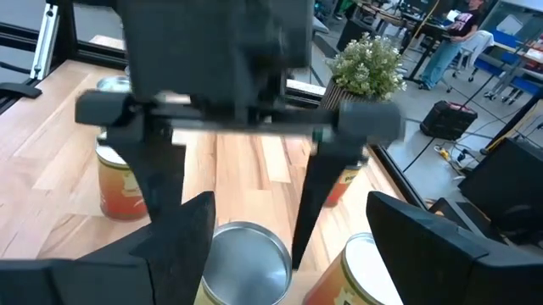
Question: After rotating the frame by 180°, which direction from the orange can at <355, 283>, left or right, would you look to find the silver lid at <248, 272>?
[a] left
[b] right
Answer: [b]

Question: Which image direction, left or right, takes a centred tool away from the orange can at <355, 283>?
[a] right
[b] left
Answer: [b]

